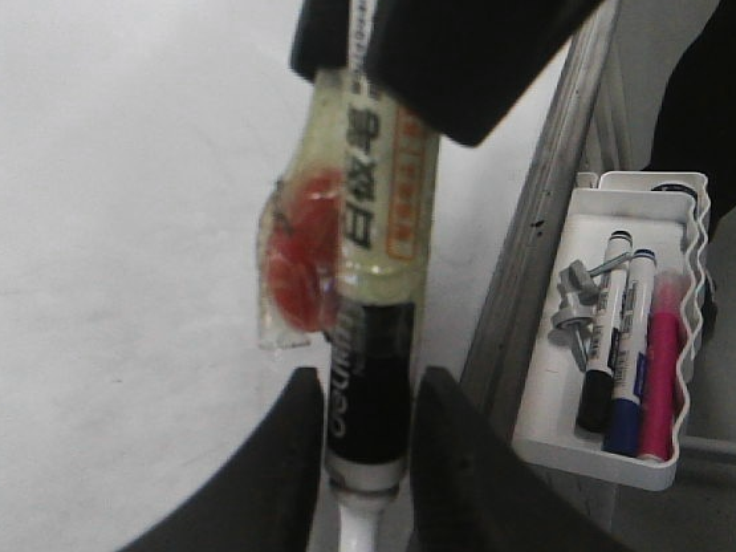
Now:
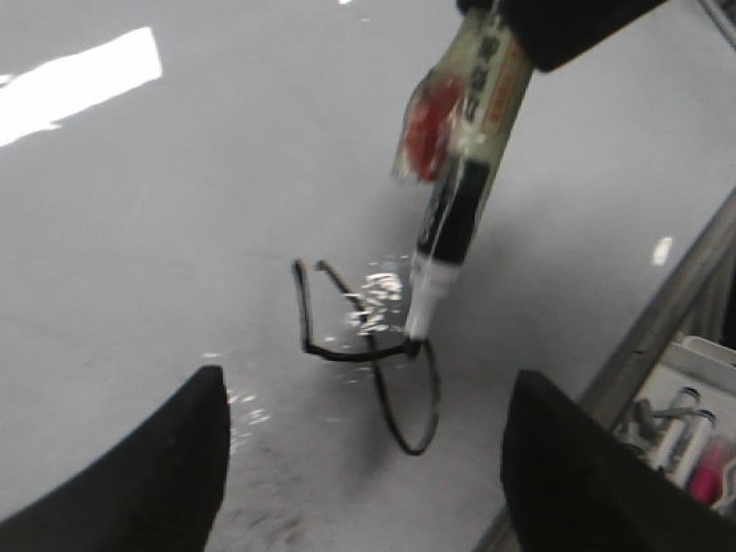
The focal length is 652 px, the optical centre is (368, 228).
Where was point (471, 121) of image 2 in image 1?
moved
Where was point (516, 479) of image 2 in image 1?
on the gripper
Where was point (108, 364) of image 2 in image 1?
out of view
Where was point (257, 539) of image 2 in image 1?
out of view
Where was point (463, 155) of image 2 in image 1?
moved
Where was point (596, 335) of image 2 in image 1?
[479, 222]
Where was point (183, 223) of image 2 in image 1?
out of view
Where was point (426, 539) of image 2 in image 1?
out of view
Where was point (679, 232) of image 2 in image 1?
hidden
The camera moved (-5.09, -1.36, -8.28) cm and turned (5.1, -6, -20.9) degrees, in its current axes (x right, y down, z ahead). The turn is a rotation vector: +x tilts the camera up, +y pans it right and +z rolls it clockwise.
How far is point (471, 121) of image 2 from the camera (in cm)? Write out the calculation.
Match in image 1: it moved, so can't triangulate
Depth ≈ 16.4 cm
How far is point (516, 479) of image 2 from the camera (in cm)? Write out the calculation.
Match in image 1: it moves with the camera, so can't triangulate
Depth ≈ 10.7 cm
